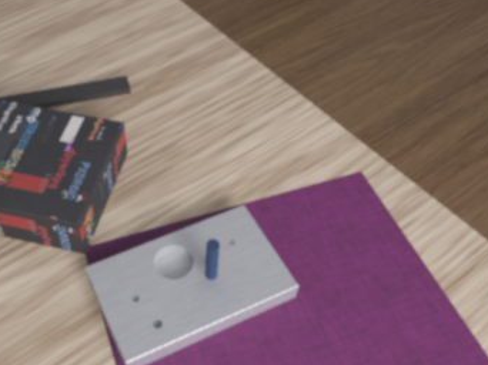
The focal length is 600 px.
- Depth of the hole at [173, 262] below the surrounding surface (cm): 1.0
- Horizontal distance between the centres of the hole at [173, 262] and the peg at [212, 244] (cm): 3.4
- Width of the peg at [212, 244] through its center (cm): 1.0
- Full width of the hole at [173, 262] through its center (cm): 3.4
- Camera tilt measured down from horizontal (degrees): 50
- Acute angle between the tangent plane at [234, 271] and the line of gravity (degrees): 90
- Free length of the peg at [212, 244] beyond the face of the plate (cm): 4.6
